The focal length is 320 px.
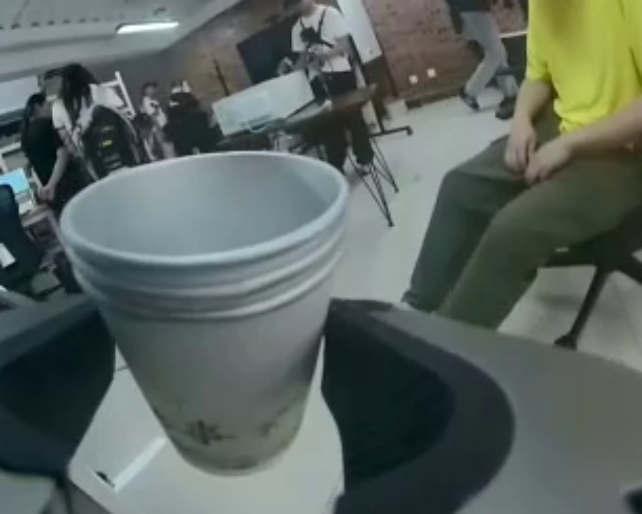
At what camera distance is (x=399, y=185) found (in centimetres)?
227.5

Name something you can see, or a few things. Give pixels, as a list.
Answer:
- stacked cups [204,288]

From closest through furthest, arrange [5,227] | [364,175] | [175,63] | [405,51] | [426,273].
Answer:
[426,273]
[5,227]
[364,175]
[405,51]
[175,63]

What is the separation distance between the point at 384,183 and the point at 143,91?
4.212m

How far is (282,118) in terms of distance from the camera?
5.677ft

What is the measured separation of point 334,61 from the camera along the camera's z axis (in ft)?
6.823

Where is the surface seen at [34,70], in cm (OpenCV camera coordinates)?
(-355.6, -215.0, 240.7)

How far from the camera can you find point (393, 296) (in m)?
1.412

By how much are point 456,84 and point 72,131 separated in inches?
165.34

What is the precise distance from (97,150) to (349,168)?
2.101 metres

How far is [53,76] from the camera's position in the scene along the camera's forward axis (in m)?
2.397

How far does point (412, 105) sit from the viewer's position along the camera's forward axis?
157.17 inches

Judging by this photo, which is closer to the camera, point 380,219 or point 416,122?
point 380,219

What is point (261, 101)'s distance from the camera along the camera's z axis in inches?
64.76

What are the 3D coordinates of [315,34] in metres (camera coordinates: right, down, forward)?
(0.053, -1.604, 1.996)

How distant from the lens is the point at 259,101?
1645 mm

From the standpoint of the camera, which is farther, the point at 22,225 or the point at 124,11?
the point at 124,11

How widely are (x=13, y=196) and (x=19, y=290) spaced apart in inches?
26.10
